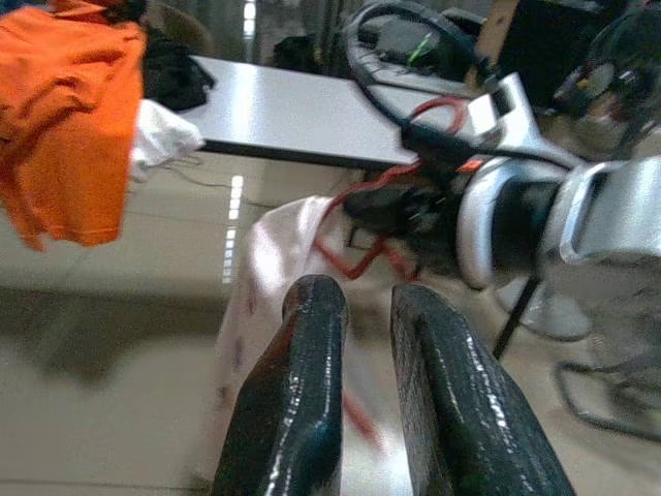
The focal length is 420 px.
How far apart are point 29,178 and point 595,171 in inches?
27.17

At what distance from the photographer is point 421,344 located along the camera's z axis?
0.07 m

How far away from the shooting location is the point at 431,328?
73mm

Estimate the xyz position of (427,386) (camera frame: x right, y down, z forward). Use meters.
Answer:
(0.015, 0.021, 0.065)

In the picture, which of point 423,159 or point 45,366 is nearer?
point 423,159

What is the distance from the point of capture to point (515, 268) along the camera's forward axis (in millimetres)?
200

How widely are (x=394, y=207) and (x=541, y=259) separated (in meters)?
0.09

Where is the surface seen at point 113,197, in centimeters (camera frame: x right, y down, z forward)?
(-32.8, -7.7, 61.9)

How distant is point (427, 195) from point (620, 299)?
10.2cm

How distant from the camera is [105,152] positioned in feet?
1.94

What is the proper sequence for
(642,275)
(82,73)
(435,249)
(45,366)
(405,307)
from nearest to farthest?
(405,307) → (642,275) → (435,249) → (82,73) → (45,366)

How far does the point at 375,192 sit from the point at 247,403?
20.2cm

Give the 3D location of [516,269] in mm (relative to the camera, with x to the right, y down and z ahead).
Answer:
(88, 10, 201)

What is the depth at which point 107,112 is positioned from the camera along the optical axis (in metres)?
0.59

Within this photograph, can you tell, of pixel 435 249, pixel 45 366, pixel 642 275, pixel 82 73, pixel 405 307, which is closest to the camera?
pixel 405 307

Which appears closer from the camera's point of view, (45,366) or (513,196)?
(513,196)

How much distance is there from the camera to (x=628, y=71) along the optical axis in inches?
44.19

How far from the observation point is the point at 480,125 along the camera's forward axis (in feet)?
0.76

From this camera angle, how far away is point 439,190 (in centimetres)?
21.8

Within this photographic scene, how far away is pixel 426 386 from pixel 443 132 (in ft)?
0.46

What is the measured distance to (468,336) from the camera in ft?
0.23

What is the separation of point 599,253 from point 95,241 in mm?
658

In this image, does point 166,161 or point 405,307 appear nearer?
point 405,307
